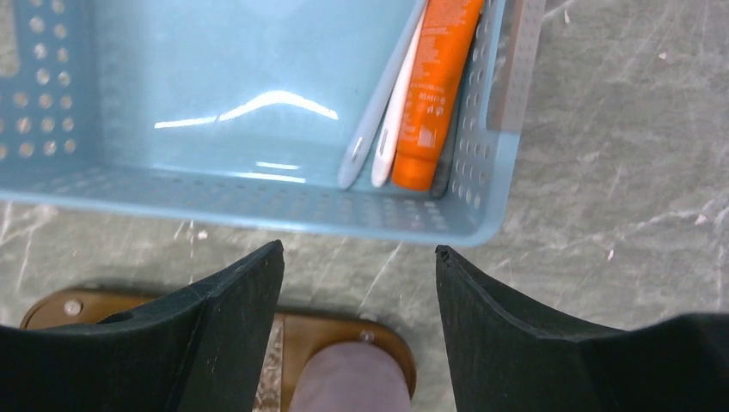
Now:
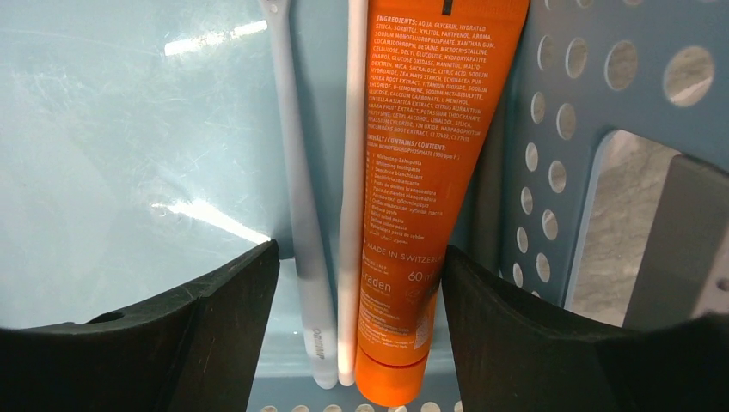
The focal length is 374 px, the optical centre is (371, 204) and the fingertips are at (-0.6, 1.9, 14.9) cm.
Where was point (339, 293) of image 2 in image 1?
[391, 111]
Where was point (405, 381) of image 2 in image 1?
[424, 169]
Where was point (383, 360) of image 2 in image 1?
[413, 153]
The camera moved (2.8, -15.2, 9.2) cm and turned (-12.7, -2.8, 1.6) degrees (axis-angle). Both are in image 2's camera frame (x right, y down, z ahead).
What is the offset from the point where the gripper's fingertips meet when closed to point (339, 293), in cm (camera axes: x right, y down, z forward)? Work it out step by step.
Same point in image 1: (391, 111)
Lens distortion: small
Corrected for the turn = (391, 111) rotated by (12.7, 2.8, -1.6) degrees = (408, 15)
Shift in y = 15 - 293 = -278 px
Pixels from centre = 15 - 204 = -189 px
Depth = (focal length * move down - pixels from centre * move ahead) / shift = (374 * (-15.2) - (-189) * 9.2) / (-278) = (-5684.8 - (-1738.8)) / (-278) = -3946 / (-278) = 14.2 cm
Right of the camera = (x - centre x) * depth / focal length = (339 - 371) * 14.2 / 374 = -1.2 cm
Down from the camera = (y - centre y) * depth / focal length = (293 - 204) * 14.2 / 374 = 3.4 cm
From the fingertips = (right, down, depth) - fingertips = (-1.2, 3.4, 14.2) - (-0.6, 1.9, 14.9) = (-0.6, 1.5, -0.7) cm
If I closed now, would that point be between the fingertips? yes
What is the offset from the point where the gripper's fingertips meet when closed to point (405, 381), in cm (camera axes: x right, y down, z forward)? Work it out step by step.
Same point in image 1: (424, 169)
Lens distortion: small
Corrected for the turn = (424, 169) rotated by (12.7, 2.8, -1.6) degrees = (444, 80)
Shift in y = 80 - 381 = -301 px
Pixels from centre = 80 - 204 = -124 px
Depth = (focal length * move down - pixels from centre * move ahead) / shift = (374 * (-15.2) - (-124) * 9.2) / (-301) = (-5684.8 - (-1140.8)) / (-301) = -4544 / (-301) = 15.1 cm
Right of the camera = (x - centre x) * depth / focal length = (405 - 371) * 15.1 / 374 = 1.4 cm
Down from the camera = (y - centre y) * depth / focal length = (381 - 204) * 15.1 / 374 = 7.1 cm
From the fingertips = (right, down, depth) - fingertips = (1.4, 7.1, 15.1) - (-0.6, 1.9, 14.9) = (2.0, 5.2, 0.2) cm
If I closed now, would that point be between the fingertips? no
